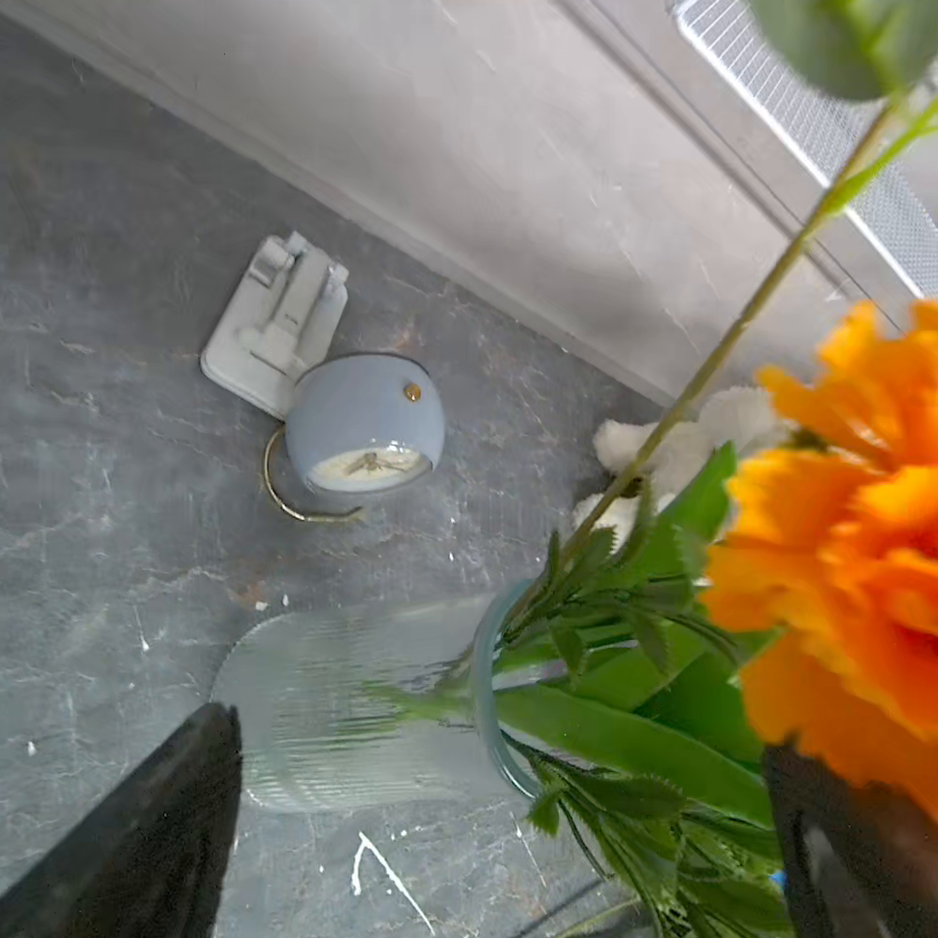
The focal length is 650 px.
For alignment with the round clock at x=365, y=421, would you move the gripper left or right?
Left.
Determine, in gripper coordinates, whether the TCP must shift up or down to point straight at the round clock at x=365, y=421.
Down.
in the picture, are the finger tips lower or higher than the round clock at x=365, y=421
Lower.
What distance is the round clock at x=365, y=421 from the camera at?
~34.0 centimetres.
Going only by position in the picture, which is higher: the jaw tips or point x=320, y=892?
The jaw tips.
